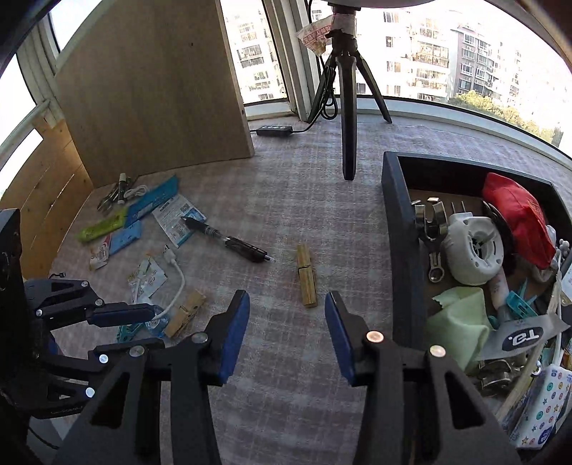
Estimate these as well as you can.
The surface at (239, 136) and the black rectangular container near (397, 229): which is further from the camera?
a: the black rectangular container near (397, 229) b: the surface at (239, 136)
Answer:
b: the surface at (239, 136)
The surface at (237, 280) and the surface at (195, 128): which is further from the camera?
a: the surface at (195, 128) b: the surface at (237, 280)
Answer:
a: the surface at (195, 128)
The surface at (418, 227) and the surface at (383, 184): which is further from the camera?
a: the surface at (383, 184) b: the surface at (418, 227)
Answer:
a: the surface at (383, 184)
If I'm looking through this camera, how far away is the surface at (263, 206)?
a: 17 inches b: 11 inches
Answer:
b: 11 inches
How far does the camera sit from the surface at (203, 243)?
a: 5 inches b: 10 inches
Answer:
b: 10 inches
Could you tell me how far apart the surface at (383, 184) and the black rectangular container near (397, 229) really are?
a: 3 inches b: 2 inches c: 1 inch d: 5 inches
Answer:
a: 3 inches
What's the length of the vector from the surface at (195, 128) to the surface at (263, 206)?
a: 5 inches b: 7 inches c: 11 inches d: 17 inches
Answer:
b: 7 inches
